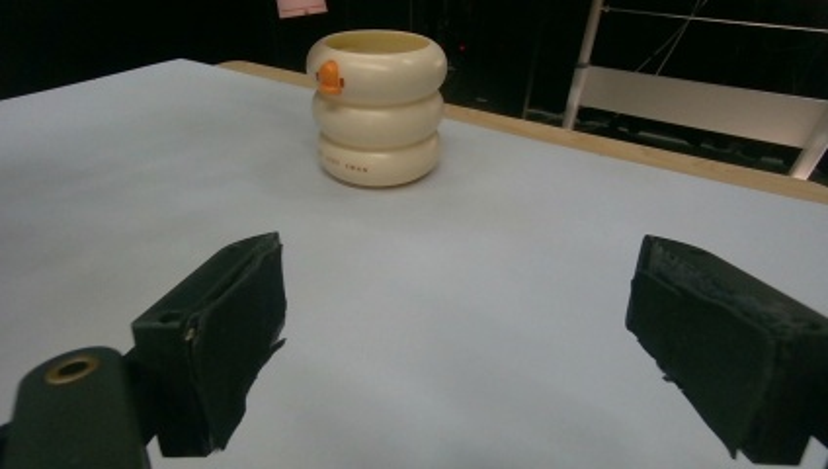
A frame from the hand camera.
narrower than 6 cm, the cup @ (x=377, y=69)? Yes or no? No
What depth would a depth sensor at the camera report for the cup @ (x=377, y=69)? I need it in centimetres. 27.6
